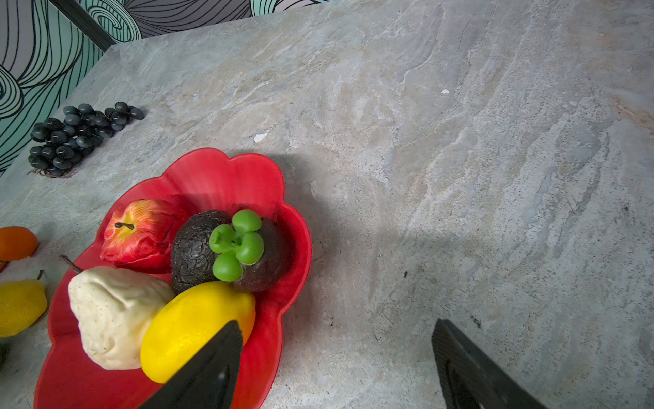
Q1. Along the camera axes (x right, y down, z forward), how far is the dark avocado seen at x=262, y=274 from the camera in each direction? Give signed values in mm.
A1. [-57, 53, 177]

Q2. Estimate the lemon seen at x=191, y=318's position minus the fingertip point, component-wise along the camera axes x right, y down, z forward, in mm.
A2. [-103, 29, 72]

